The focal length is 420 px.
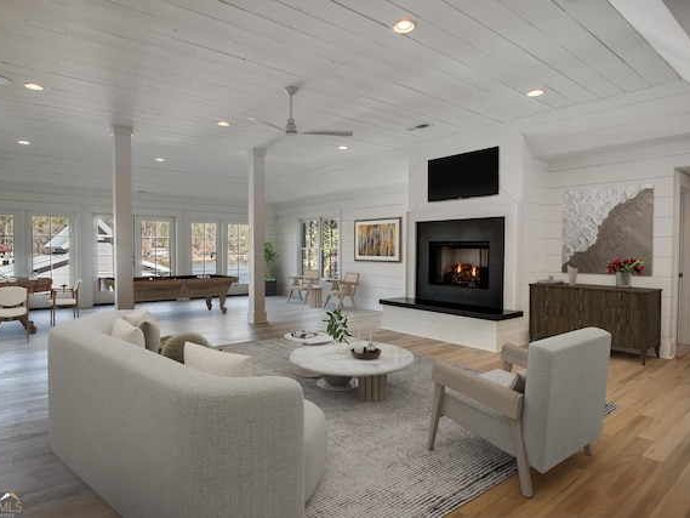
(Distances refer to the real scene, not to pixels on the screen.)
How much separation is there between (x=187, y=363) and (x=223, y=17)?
2433mm

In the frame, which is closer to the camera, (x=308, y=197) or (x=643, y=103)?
(x=643, y=103)

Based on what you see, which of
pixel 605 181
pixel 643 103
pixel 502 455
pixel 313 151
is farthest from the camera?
pixel 313 151

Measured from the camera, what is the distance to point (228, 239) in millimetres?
11555

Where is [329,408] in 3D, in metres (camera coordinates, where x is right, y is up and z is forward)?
(-0.13, -1.23, 3.47)

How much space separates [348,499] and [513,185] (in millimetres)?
4625

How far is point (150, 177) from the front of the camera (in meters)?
9.18

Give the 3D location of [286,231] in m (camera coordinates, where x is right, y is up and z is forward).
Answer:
(-1.67, 0.80, 11.98)

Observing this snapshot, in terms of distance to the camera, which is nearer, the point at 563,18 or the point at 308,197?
the point at 563,18

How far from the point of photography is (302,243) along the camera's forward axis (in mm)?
11490

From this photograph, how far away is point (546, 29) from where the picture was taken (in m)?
3.27

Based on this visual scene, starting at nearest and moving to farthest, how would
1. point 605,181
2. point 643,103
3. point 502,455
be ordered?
point 502,455, point 643,103, point 605,181

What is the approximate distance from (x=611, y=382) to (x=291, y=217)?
8918mm

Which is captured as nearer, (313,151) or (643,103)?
(643,103)

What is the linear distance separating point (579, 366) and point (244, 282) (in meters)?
10.4

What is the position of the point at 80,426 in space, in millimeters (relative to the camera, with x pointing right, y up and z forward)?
(-1473, -932, 2303)

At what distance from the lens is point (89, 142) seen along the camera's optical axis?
6.46 metres

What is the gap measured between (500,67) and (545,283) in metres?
2.95

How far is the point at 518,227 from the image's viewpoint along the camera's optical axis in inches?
219

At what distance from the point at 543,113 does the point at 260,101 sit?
348cm

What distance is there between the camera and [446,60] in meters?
3.77

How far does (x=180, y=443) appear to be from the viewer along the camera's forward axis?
157cm

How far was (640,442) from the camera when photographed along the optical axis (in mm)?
2969
